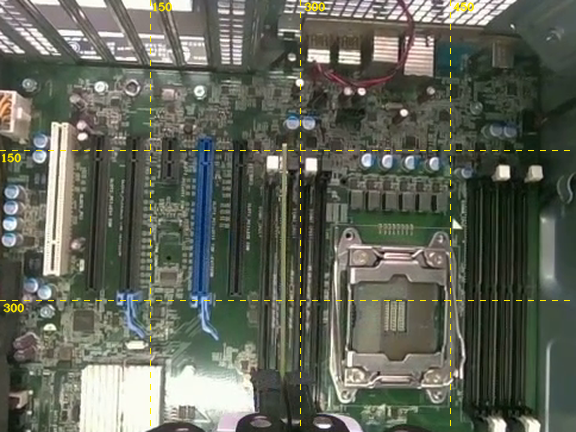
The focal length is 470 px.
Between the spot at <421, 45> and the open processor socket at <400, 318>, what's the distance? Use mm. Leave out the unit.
159
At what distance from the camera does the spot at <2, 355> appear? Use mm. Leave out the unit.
236
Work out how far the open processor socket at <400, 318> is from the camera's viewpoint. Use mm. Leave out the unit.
286
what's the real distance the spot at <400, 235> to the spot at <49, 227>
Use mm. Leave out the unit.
205
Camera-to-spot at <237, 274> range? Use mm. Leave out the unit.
276
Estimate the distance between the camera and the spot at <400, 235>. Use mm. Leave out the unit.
291
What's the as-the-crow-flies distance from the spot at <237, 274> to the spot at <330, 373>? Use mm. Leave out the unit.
81
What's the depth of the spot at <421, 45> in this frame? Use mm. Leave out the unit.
266
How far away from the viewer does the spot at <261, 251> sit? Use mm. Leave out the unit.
280
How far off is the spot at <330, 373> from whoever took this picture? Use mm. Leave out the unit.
281
